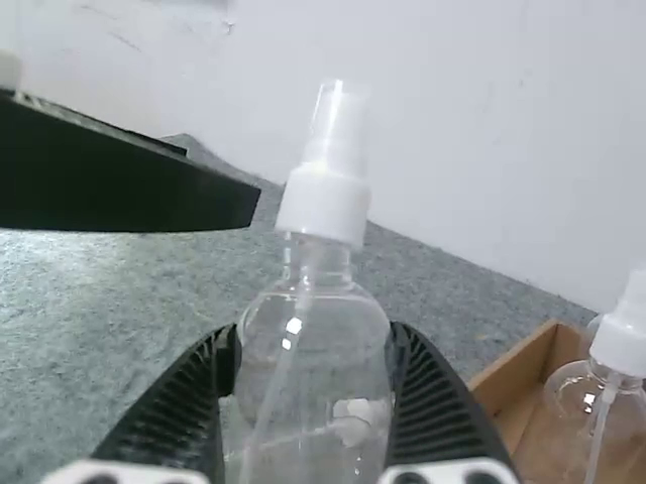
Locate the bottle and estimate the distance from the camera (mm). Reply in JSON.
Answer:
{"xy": [314, 344], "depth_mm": 106}

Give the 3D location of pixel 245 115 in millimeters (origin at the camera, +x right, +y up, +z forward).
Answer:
(-119, 177, 631)

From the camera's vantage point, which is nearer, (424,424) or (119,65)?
(424,424)

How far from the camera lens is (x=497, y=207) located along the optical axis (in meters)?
0.460

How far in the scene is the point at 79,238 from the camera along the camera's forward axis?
17.11 inches

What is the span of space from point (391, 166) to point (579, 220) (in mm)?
200

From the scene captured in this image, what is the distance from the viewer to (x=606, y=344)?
17.9 cm

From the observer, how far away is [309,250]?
10.8 centimetres

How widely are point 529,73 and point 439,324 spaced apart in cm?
23.7

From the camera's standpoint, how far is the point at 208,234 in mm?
476

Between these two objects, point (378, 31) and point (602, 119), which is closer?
point (602, 119)

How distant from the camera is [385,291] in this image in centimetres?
41.5

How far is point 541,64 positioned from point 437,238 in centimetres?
19.9

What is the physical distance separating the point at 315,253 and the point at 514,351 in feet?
0.691

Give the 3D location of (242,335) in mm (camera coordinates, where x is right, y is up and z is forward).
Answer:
(-22, -23, 114)

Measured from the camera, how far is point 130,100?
783mm

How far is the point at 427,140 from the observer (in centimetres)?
48.3

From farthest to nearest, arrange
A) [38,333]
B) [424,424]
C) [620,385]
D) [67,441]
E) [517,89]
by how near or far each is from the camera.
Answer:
[517,89] > [38,333] > [67,441] > [620,385] > [424,424]
